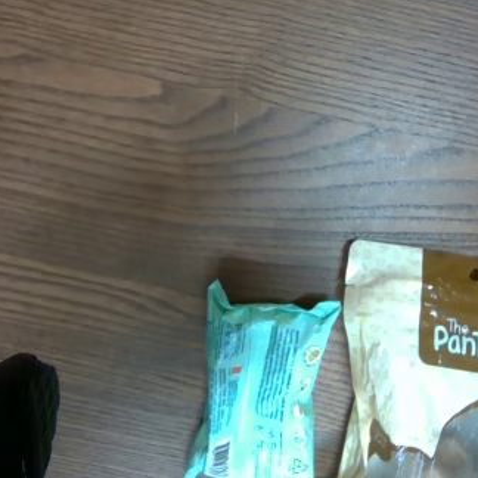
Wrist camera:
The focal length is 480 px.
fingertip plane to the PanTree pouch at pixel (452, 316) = 15 centimeters
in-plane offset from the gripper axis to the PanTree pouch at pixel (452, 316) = right by 10 centimeters and down by 10 centimeters
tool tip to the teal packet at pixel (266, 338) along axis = 14 centimeters
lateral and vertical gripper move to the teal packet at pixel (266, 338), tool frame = left by 1 centimeter and down by 11 centimeters
